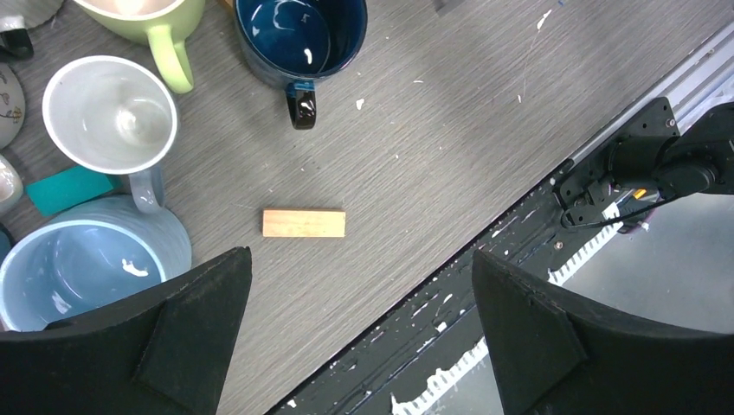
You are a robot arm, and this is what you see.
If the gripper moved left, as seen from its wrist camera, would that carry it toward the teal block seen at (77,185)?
yes
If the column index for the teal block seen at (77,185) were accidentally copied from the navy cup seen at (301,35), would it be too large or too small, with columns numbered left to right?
too large
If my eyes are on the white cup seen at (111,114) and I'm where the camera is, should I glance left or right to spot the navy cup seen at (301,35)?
right
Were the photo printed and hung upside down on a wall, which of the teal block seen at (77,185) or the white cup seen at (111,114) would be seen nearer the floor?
the white cup
